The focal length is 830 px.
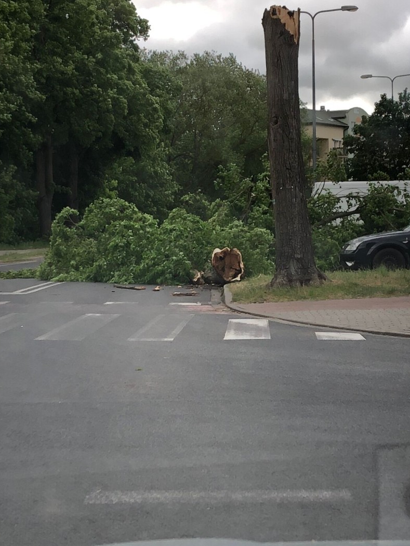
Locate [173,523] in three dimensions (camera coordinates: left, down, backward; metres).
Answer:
(0.15, 1.24, -4.08)

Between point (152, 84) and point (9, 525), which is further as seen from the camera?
point (152, 84)

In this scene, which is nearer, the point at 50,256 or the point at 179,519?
the point at 179,519

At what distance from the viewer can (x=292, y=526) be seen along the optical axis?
13.2 ft

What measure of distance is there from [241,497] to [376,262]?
15401 mm

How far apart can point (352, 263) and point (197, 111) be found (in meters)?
42.1

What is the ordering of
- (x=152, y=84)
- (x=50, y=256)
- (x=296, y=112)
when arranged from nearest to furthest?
(x=296, y=112) < (x=50, y=256) < (x=152, y=84)

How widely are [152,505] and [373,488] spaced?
125 cm

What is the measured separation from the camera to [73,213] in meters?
23.7

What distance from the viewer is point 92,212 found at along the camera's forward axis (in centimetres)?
2293

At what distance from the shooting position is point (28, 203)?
43927 mm

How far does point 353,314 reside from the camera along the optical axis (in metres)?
12.9

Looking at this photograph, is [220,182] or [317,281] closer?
[317,281]

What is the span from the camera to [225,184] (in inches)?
940

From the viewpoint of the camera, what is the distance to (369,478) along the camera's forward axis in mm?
4805

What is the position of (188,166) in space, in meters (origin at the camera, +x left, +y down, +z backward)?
(1.21, -7.98, -61.97)

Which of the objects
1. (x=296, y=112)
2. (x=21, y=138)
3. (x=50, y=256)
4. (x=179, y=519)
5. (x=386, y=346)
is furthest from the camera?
(x=21, y=138)

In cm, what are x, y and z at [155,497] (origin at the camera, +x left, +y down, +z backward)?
(27, 123, -452)

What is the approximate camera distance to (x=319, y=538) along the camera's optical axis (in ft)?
12.6

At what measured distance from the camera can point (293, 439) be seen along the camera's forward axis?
570 centimetres

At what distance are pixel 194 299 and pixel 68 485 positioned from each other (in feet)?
38.2

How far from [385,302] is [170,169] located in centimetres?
4457

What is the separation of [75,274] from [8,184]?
2042cm
